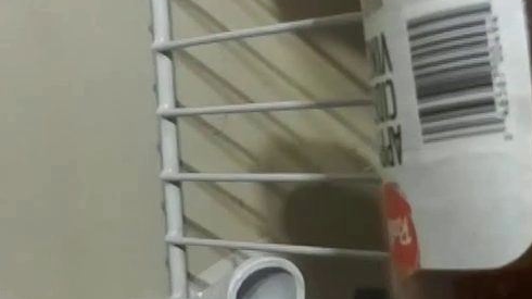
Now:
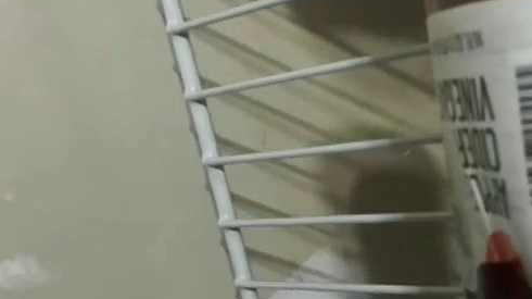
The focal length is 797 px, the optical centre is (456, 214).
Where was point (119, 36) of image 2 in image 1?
out of view
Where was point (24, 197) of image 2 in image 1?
out of view
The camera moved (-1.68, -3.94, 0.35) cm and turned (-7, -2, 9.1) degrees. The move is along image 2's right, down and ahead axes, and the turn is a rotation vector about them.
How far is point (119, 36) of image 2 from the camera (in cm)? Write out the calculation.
Match in image 1: out of view, so can't triangulate
Depth by eye ≈ 30.7 cm
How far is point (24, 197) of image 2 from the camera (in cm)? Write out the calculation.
Match in image 1: out of view, so can't triangulate
Depth by eye ≈ 28.0 cm
